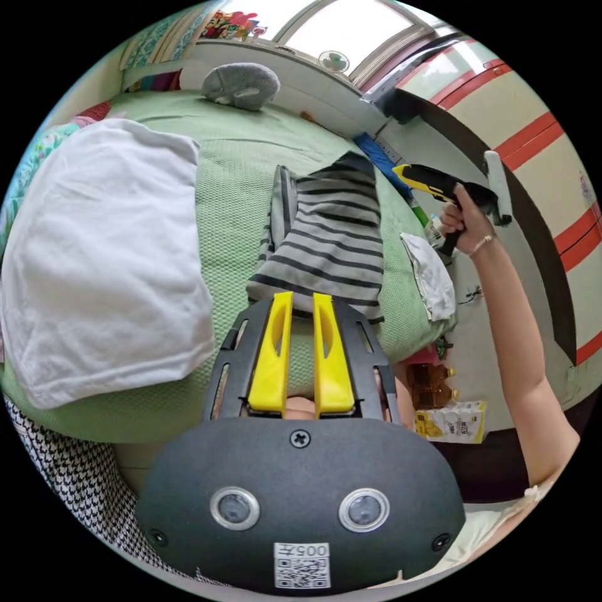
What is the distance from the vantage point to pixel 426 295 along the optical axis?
0.612 metres

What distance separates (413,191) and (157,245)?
179.4 cm

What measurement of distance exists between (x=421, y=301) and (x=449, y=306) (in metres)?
0.283

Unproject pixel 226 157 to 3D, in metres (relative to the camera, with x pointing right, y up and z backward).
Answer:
(-0.217, 0.421, -0.366)

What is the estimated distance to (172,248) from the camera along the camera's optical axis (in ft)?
0.530

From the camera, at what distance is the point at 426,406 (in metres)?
1.108

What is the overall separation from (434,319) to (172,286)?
82.0cm

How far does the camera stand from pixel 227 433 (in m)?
0.047

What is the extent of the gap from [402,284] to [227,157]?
0.685m

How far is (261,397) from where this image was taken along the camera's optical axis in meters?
0.065

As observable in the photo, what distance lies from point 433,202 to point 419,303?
1132mm

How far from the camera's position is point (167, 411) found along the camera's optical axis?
0.189 metres

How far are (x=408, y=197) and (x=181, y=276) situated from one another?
66.62 inches

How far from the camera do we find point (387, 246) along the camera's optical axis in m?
0.571

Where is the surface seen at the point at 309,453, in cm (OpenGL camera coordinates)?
(0.2, -4.6, -4.3)

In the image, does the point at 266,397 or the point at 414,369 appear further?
the point at 414,369

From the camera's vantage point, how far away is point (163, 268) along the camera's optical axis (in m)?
0.148

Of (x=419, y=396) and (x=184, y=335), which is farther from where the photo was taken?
(x=419, y=396)

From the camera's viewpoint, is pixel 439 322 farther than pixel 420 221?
No

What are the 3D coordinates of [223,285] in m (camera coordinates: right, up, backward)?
(-0.135, 0.036, -0.279)

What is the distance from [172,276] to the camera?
0.153 meters

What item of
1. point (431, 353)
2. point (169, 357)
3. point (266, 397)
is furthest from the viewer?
point (431, 353)

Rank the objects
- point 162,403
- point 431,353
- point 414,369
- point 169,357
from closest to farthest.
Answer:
point 169,357
point 162,403
point 431,353
point 414,369
